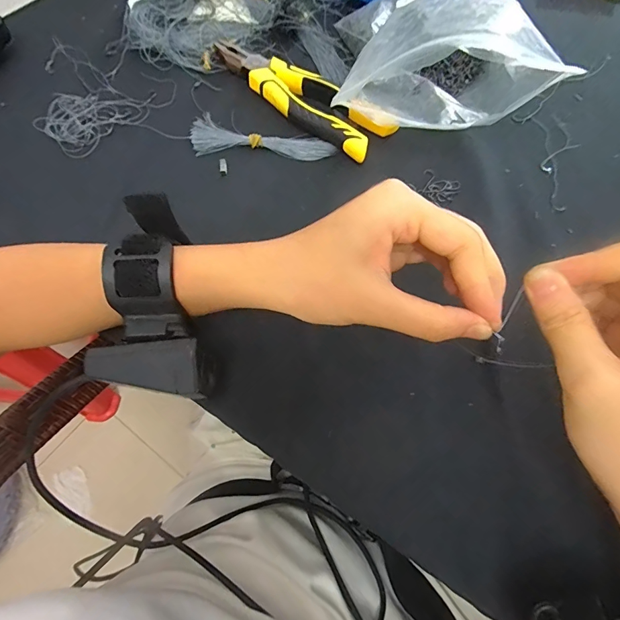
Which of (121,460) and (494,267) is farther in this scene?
(121,460)

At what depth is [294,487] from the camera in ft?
1.279

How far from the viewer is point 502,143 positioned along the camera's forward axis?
33.2cm

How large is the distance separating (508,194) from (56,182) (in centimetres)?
38.2

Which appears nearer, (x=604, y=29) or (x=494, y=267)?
(x=494, y=267)

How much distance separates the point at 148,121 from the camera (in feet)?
1.089

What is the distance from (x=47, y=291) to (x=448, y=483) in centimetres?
24.7

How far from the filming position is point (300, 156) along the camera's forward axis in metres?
0.321

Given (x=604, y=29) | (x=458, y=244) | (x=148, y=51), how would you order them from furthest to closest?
(x=604, y=29) > (x=148, y=51) > (x=458, y=244)

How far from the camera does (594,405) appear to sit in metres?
0.146

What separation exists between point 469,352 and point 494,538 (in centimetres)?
10.0

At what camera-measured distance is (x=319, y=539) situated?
0.344 metres

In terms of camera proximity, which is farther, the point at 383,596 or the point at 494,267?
the point at 383,596

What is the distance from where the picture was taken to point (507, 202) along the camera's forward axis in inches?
12.02

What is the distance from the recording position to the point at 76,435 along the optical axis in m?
0.920

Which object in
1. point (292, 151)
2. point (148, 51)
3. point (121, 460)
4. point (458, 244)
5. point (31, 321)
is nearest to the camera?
point (458, 244)

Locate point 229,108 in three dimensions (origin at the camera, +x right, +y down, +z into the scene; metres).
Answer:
(-0.073, -0.183, 0.341)

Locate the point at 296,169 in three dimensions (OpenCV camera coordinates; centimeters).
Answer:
(-1.2, -11.9, 32.0)

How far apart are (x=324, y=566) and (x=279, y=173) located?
1.099ft

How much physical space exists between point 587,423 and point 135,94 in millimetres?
410

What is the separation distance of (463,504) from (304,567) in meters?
0.172

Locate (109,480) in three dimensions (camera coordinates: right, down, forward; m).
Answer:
(-0.490, 0.416, 0.913)

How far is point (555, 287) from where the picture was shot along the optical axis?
0.170 m
